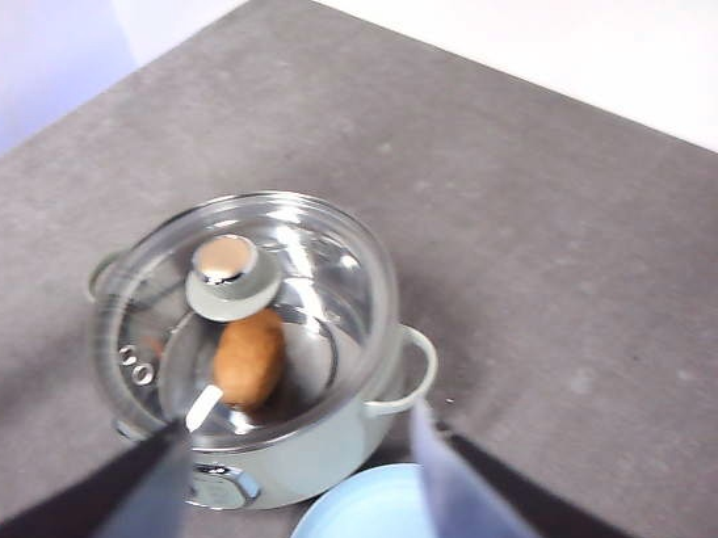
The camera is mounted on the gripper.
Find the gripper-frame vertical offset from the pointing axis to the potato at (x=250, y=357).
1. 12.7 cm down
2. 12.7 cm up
1
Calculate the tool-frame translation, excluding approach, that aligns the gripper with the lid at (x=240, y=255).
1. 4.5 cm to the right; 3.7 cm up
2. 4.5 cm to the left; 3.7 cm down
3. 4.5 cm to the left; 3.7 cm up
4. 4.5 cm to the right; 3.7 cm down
2
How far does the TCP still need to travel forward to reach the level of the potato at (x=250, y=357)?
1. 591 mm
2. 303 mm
2
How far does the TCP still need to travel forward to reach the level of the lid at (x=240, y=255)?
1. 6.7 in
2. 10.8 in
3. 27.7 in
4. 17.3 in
2
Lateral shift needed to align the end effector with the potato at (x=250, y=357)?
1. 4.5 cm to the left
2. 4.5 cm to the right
1
